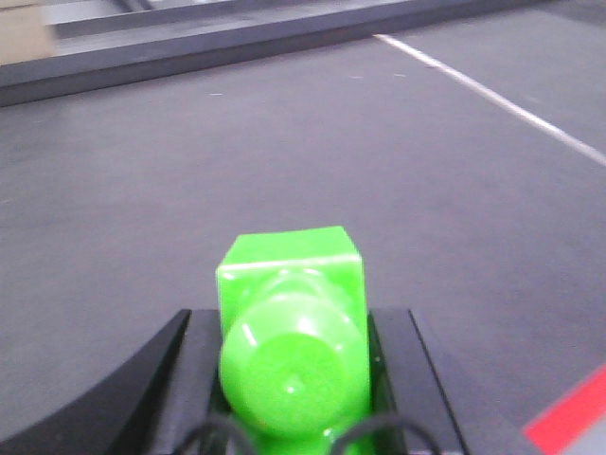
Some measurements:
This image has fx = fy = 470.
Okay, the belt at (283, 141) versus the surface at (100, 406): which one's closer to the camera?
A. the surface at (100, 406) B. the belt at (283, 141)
A. the surface at (100, 406)
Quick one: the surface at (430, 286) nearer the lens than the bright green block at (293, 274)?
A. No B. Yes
A. No
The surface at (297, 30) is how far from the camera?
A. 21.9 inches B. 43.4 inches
B. 43.4 inches
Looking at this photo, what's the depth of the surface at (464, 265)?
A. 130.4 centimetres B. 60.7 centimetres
B. 60.7 centimetres
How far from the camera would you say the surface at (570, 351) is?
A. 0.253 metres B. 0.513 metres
B. 0.513 metres
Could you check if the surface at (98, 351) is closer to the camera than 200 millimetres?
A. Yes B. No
B. No
